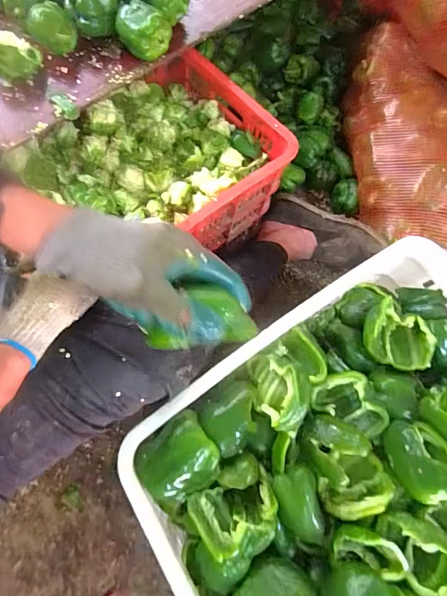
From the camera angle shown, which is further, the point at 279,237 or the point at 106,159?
the point at 279,237

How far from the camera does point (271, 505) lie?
47.6cm

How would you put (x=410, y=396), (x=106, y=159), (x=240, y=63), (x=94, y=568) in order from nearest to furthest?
(x=410, y=396)
(x=106, y=159)
(x=94, y=568)
(x=240, y=63)

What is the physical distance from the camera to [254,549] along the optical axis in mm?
462

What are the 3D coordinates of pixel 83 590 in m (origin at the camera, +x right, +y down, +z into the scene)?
(-0.221, 0.436, 0.676)

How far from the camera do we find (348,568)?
47.5 cm

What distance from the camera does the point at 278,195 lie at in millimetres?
845

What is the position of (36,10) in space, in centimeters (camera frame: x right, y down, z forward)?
(-26.4, -40.7, 47.6)

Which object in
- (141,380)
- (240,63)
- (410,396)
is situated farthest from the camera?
(240,63)

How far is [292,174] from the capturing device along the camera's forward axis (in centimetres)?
85.2

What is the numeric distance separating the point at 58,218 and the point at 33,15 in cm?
42.0

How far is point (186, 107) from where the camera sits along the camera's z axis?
0.706 m

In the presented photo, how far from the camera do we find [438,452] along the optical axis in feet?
1.758

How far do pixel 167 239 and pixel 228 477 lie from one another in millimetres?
298

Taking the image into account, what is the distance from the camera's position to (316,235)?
2.637ft

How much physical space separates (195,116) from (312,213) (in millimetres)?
311

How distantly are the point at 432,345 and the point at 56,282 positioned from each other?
1.611 ft

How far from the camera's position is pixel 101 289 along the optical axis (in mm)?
294

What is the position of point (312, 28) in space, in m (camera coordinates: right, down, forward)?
(0.238, -0.731, 0.991)

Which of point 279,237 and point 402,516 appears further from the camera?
point 279,237

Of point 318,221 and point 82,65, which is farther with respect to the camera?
point 318,221

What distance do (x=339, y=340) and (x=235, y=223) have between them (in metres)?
0.291

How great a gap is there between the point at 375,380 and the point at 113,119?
1.841 ft
